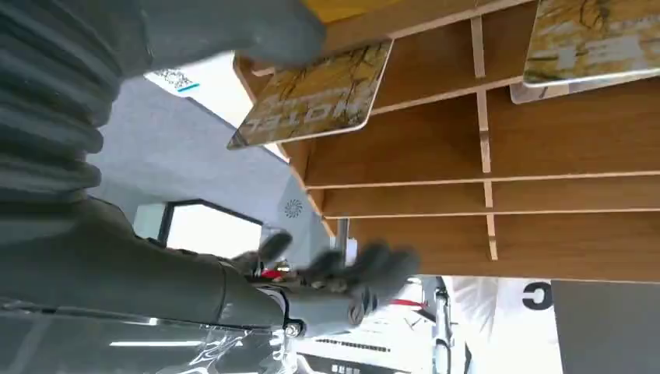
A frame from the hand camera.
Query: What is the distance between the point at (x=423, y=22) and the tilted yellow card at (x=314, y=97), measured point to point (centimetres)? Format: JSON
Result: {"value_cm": 4.7}
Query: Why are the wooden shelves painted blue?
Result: The shelves aren't blue; they are a brown wood colour.
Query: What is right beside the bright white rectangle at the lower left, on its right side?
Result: A small round vent-like disc with dots is on the grey surface to the right of the bright rectangle.
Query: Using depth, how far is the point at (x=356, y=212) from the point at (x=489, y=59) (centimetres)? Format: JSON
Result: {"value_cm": 12.4}
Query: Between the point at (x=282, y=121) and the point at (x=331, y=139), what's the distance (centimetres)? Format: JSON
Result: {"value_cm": 10.2}
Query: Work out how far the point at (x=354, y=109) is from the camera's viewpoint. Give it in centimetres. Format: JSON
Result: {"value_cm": 10.7}
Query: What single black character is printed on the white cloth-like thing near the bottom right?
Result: 5
